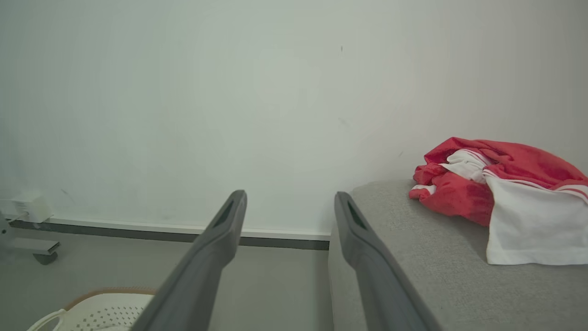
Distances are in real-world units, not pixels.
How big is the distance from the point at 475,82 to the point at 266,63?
483mm

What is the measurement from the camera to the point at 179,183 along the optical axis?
0.673m

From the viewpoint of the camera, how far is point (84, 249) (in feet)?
2.395

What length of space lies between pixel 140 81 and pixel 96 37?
134 millimetres

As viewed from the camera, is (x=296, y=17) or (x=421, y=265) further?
(x=296, y=17)

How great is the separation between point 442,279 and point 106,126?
0.819m

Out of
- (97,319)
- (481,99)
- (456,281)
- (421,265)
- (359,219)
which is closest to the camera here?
(359,219)

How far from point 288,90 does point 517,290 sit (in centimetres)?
52.2

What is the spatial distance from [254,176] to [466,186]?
0.495m

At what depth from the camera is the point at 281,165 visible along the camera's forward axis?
2.053 ft

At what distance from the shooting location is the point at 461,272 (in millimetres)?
253

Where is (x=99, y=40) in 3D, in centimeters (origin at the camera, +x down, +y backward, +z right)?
(-33.8, -50.2, -46.0)

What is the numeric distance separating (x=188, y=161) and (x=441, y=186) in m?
0.610

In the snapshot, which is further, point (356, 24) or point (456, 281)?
point (356, 24)

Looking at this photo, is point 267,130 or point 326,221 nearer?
point 267,130

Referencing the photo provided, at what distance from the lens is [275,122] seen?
1.871 feet

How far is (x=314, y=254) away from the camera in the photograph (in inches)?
29.17

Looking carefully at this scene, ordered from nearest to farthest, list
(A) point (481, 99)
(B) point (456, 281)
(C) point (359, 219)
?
(C) point (359, 219) < (B) point (456, 281) < (A) point (481, 99)

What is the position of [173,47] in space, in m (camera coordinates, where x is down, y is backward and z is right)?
(-0.312, -0.503, -0.275)

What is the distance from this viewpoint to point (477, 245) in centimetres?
28.0

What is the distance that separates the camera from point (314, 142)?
1.931 feet

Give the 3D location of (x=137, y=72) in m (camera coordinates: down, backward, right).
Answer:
(-0.270, -0.532, -0.380)

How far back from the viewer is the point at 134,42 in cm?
50.2
